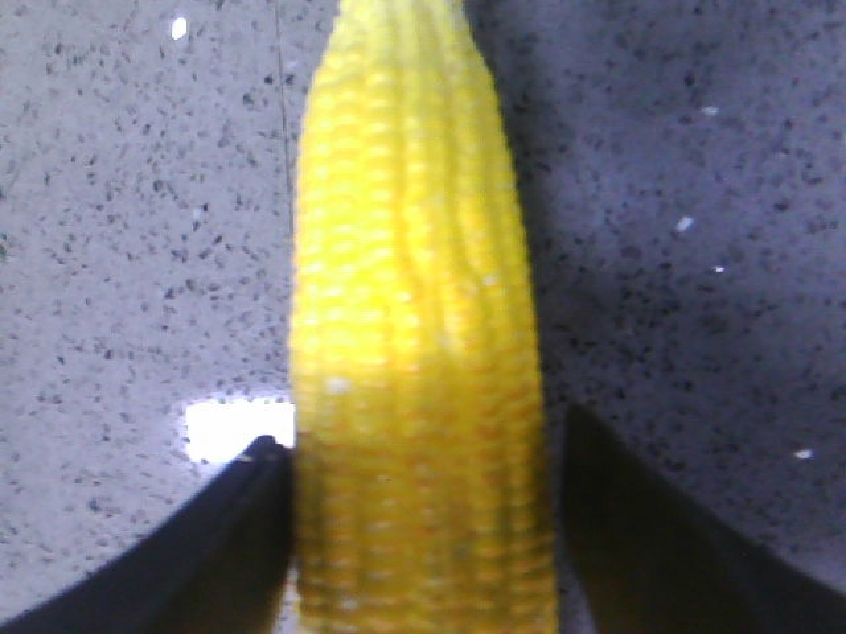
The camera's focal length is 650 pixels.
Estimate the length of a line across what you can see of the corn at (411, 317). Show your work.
Real span ≈ 4.4 cm
Edges: (293, 323), (533, 312)
Apparent span = √((533 − 293)² + (323 − 312)²) = 240 px
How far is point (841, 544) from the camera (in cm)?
14.2
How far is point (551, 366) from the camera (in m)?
0.148
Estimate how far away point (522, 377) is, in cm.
11.4
